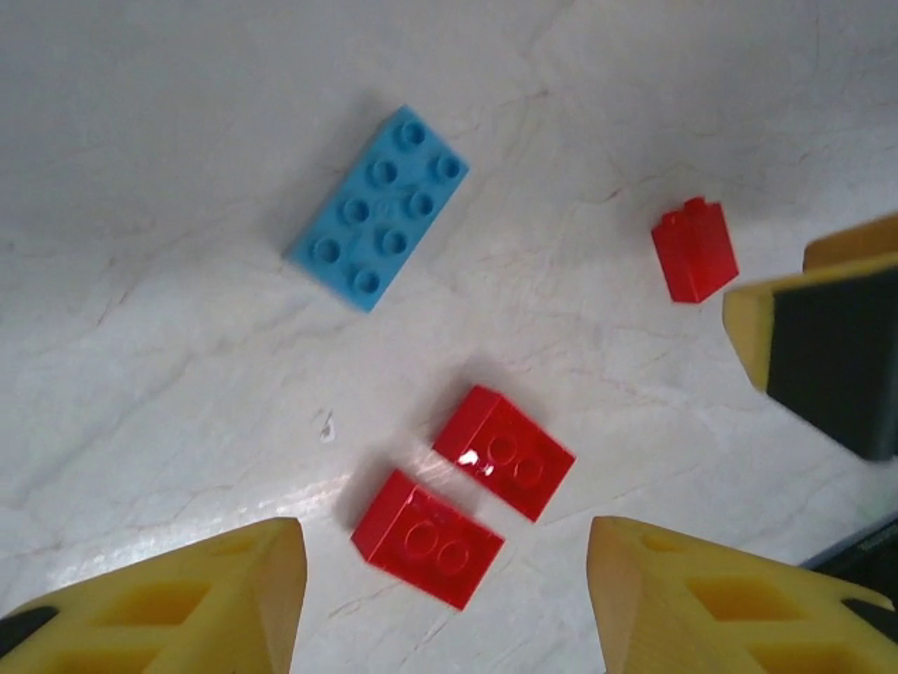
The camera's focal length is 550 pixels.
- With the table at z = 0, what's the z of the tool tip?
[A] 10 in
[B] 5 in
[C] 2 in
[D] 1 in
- B
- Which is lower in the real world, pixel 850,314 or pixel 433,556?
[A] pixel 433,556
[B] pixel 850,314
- A
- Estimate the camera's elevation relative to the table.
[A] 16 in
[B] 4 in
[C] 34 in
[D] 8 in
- D
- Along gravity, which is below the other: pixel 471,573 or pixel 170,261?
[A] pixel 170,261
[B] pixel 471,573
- A
